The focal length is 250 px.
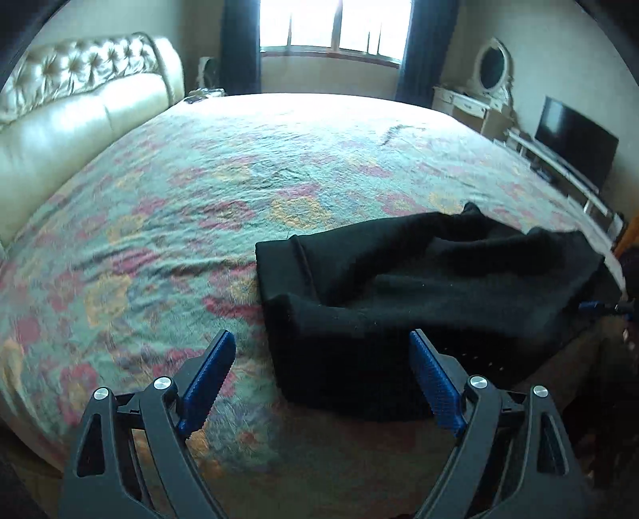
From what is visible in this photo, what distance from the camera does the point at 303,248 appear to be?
228 mm

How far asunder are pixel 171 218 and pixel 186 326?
0.598 feet

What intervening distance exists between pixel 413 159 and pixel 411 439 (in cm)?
55.7

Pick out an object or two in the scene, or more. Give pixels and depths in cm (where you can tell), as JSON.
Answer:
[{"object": "black pants", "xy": [419, 288], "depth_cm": 20.4}, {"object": "cream tufted headboard", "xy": [80, 100]}, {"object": "window", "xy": [335, 24]}, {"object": "vanity mirror", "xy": [491, 67]}, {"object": "flowered bedspread", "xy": [239, 191], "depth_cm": 34.2}, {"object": "TV", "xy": [575, 147]}]

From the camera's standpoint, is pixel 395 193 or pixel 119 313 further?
pixel 395 193

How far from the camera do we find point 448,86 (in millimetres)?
2357

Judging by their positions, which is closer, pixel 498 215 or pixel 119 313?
pixel 119 313

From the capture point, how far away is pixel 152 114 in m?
0.839

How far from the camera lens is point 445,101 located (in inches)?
92.33

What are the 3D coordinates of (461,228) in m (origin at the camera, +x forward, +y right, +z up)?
(0.283, 0.187, 0.052)

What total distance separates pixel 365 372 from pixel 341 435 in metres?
0.048

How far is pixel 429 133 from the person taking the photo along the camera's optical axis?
766 mm

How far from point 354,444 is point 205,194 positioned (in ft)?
1.194

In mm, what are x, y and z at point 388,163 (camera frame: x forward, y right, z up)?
(463, 142, 216)

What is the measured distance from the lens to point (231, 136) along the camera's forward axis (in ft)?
1.787

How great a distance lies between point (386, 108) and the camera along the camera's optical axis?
3.433 feet

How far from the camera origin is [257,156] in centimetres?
44.1

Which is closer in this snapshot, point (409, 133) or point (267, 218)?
point (267, 218)
